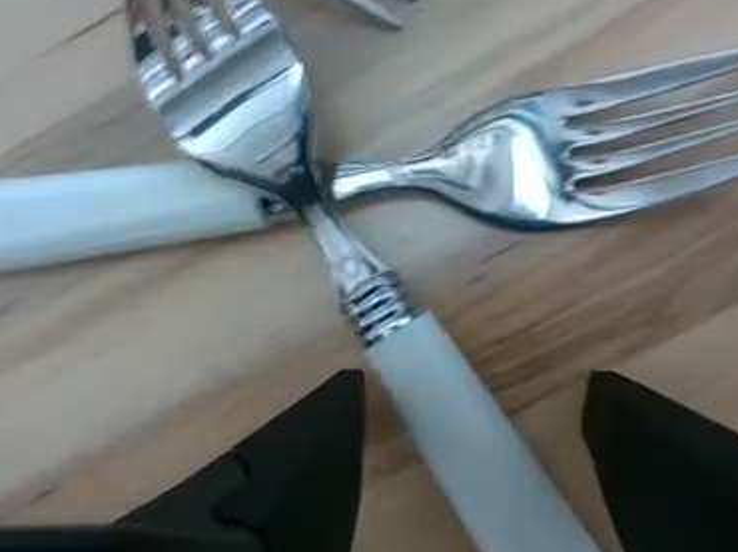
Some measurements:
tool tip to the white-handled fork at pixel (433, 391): 1.1 centimetres
